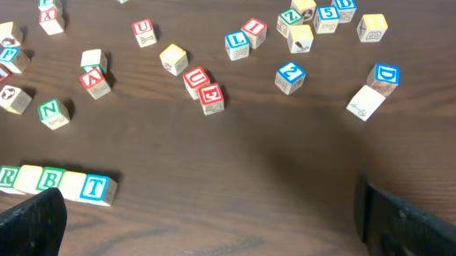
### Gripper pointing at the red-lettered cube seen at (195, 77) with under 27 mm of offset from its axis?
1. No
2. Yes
1. No

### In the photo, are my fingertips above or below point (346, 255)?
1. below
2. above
2. above

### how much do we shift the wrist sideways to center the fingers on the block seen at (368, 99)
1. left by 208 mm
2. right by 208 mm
2. right by 208 mm

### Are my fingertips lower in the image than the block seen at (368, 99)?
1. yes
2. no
1. yes

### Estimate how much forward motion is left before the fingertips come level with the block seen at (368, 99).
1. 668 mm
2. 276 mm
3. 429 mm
2. 276 mm

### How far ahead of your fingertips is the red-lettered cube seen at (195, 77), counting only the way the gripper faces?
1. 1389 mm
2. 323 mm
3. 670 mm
2. 323 mm

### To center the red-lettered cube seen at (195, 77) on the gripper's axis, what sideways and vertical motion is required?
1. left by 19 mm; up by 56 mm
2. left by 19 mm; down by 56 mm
2. left by 19 mm; down by 56 mm

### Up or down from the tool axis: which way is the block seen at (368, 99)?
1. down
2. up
1. down

